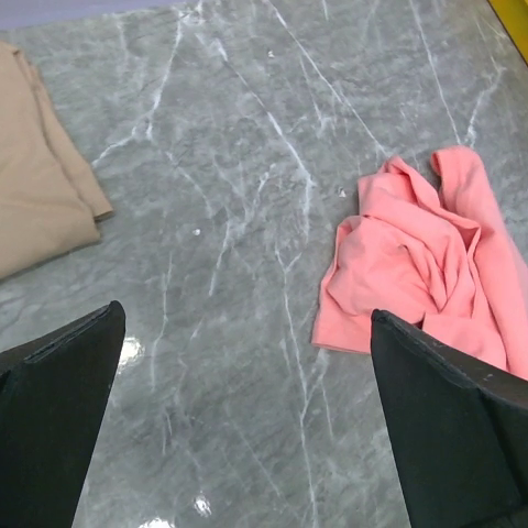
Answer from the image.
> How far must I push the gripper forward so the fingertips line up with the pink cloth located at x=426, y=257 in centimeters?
about 20.3 cm
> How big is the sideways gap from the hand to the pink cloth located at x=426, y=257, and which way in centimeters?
right: 16.8 cm
